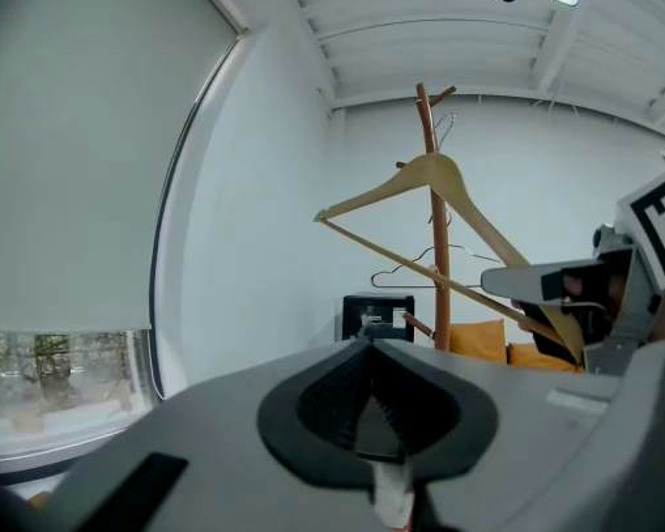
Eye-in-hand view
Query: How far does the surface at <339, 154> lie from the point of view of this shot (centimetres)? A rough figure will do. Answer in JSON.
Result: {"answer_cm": 156}
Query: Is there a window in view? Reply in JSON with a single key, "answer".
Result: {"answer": "yes"}
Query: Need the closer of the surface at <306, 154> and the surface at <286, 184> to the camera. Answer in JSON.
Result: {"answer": "surface at <286, 184>"}
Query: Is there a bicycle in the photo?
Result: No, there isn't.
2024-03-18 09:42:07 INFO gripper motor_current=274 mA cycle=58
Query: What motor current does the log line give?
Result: The log line gives a motor current of 274 mA.
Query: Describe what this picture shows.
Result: A robot gripper's camera looks out over a white-walled room, where a wooden hanger is held up in front of a coat stand, with a window and a partly lowered blind on the left.
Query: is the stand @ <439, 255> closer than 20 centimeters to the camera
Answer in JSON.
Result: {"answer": false}
